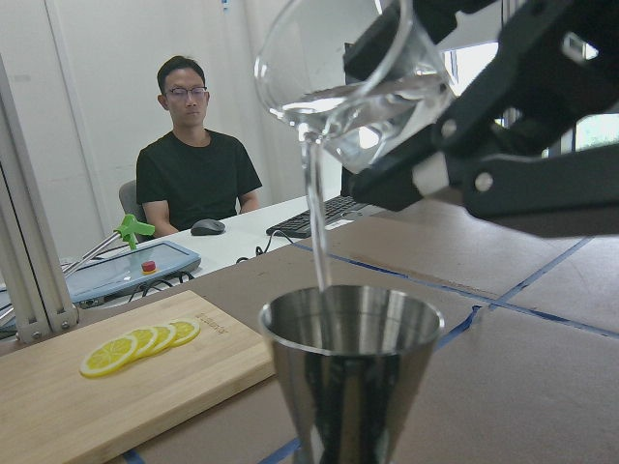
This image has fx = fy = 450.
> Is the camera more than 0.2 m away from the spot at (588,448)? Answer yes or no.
yes
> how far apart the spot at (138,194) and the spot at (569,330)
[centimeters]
~159.8 cm
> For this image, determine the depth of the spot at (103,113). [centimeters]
235.5 cm or so.
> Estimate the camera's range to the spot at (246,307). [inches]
About 23.1 in from the camera.
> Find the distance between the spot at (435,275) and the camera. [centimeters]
Approximately 61.6 cm.
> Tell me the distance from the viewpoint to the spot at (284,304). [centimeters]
Looks like 21.9 cm.
